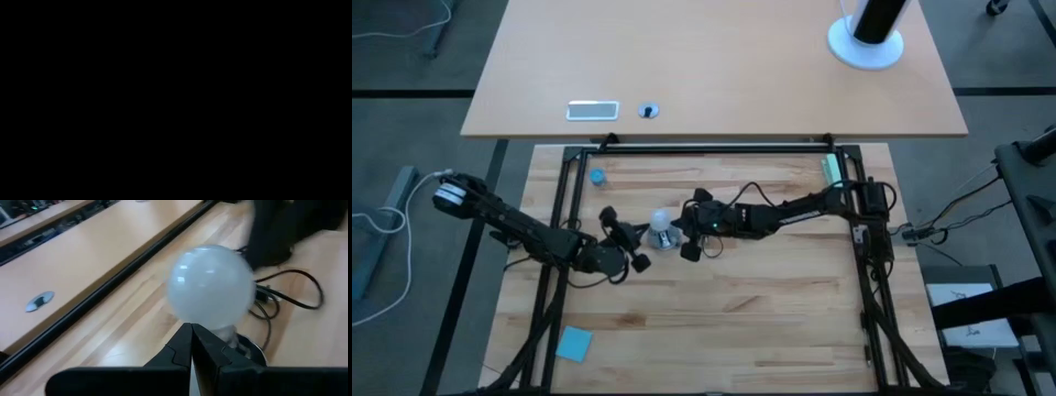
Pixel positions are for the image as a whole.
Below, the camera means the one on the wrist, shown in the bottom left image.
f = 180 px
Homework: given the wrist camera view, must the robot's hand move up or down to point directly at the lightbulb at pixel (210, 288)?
up
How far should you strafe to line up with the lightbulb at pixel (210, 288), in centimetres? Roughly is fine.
right 1
